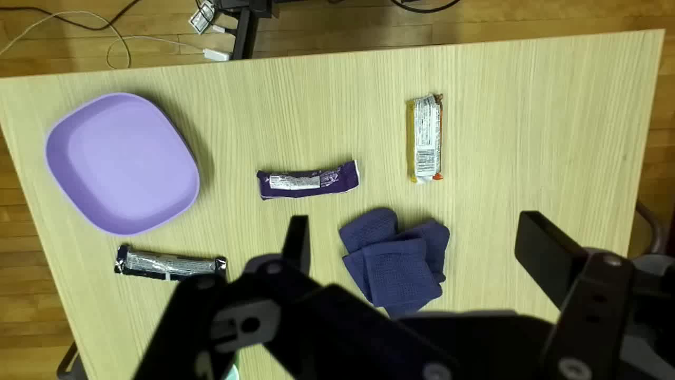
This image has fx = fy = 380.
Carrying the blue cloth near [404, 267] to the black wrapper near [170, 265] means a horizontal move to the left in the frame.
The move from the barcode near [426, 161] to the blue cloth near [404, 267] in camera left/right, up/down and forward/back is 31 mm to the left, 147 mm down and 2 mm back.
The vertical direction in the picture that takes the barcode to the black wrapper near [170, 265] is down.
For the yellow wrapper near [424, 131] to get to the black wrapper near [170, 265], it must be dragged across the image to the left.
direction to move the purple wrapper near [309, 182] to reach the barcode, left or right: right
